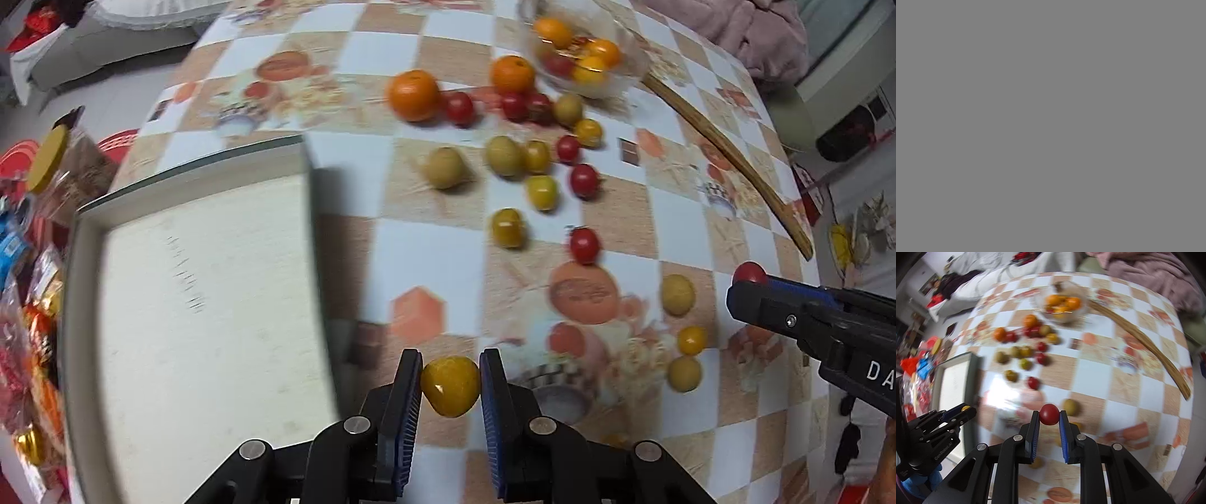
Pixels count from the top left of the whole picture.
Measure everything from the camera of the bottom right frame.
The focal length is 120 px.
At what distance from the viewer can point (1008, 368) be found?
249 millimetres

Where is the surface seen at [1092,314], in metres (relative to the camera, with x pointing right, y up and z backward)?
(0.099, 0.152, -0.246)

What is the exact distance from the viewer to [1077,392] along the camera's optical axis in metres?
0.205

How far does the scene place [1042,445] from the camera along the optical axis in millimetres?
190

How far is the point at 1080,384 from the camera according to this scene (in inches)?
8.18

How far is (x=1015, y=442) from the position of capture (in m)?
0.067

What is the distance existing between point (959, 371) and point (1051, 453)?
0.331 m

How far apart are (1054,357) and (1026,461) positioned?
0.198 metres

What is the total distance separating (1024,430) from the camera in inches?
3.24

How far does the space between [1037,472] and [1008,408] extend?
5.53 inches

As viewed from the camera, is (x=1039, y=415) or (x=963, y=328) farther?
(x=963, y=328)

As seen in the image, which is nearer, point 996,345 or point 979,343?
point 996,345

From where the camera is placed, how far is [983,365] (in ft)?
0.882

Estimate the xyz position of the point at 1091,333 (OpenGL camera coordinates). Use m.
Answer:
(0.084, 0.093, -0.232)

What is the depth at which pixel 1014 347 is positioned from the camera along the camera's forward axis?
0.762ft

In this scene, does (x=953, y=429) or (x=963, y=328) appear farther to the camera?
(x=963, y=328)

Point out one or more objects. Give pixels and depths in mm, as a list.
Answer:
- red cherry tomato (1049,414): 112 mm

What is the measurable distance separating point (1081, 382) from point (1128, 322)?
182 mm
